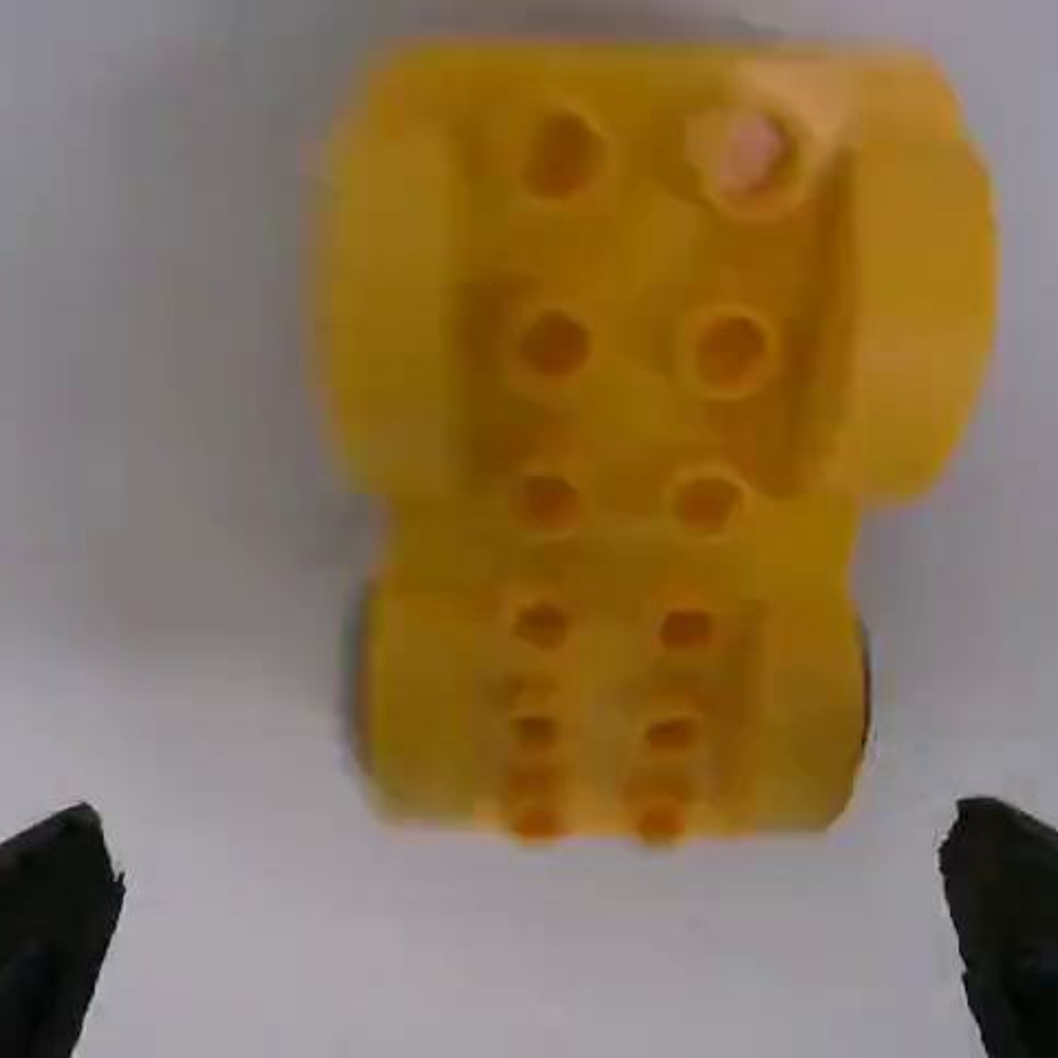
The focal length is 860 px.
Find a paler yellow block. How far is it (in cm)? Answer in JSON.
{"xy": [657, 298], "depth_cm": 8.1}
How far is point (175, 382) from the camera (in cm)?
11.0
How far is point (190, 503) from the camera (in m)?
0.119
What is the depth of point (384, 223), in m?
0.074
